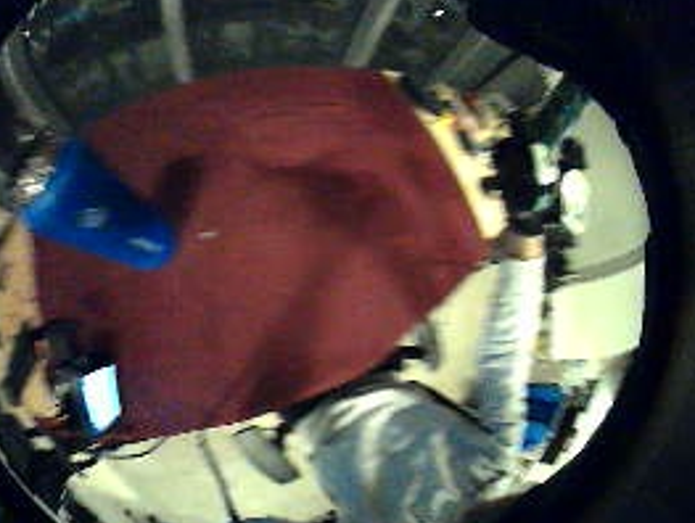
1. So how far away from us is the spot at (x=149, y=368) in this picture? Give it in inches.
8.3 in
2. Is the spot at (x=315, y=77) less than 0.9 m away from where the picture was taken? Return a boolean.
true
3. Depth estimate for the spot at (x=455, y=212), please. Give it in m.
0.600 m
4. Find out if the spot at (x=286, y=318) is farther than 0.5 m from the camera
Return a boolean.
false
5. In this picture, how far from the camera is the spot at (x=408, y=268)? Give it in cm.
47.0 cm
